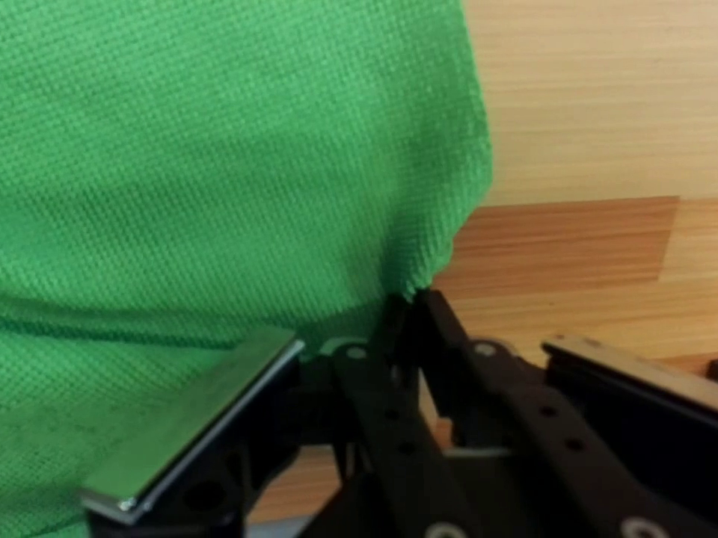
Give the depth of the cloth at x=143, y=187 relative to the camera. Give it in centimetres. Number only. 13.4
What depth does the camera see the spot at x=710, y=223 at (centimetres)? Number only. 19.0
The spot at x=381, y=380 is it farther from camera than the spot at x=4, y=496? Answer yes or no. no
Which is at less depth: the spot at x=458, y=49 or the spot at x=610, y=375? spot at x=610, y=375
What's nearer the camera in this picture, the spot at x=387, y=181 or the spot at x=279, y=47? spot at x=279, y=47
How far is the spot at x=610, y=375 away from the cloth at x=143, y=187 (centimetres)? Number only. 11.6
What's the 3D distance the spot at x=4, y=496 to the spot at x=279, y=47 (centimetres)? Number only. 14.9
